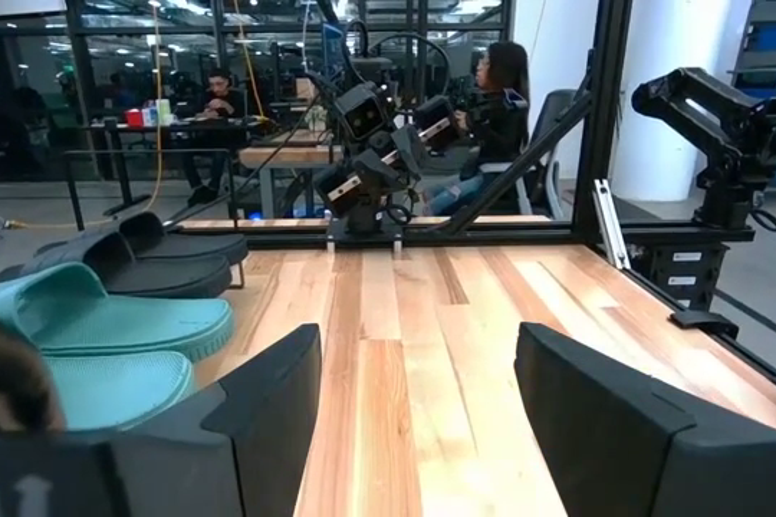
Estimate how far the teal slides @ <86, 338> sits to the left or right of the gripper tips. Reply in plain English.
Answer:
Best guess: 23.5 centimetres left.
please estimate depth for the teal slides @ <86, 338>
Reply in plain English.
Answer:
Approximately 35.5 centimetres.
